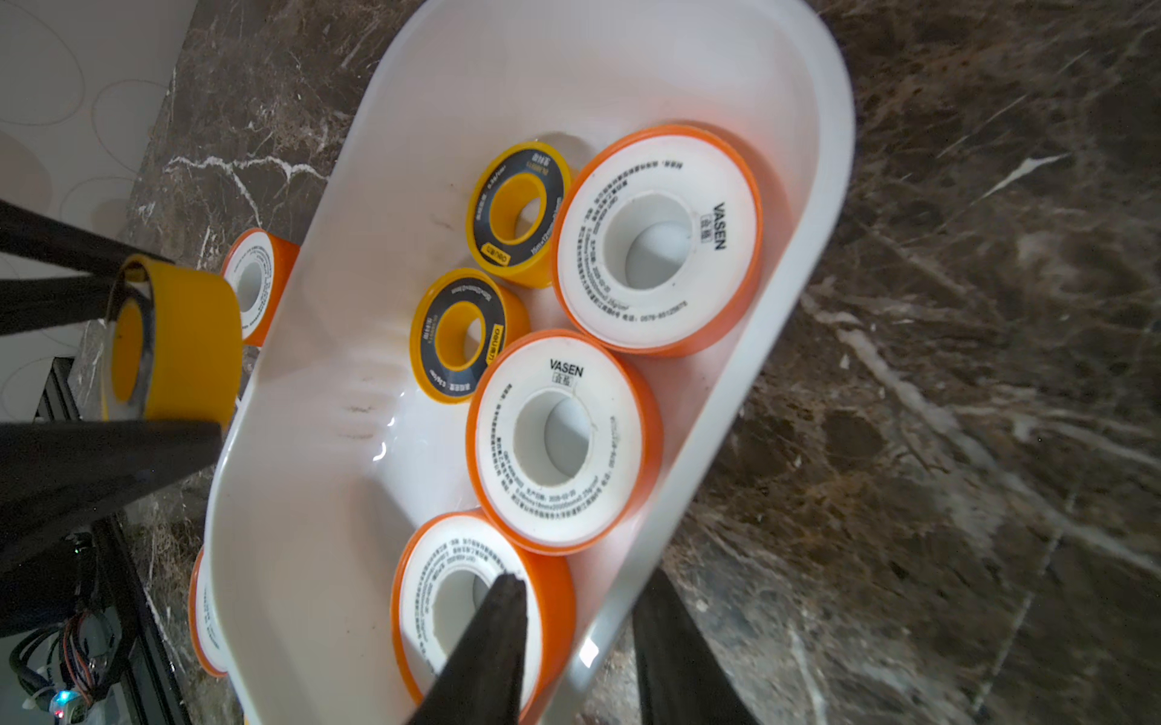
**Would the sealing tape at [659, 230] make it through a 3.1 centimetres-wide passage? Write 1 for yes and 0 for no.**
0

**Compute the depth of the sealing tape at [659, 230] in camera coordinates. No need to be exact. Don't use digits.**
fifteen centimetres

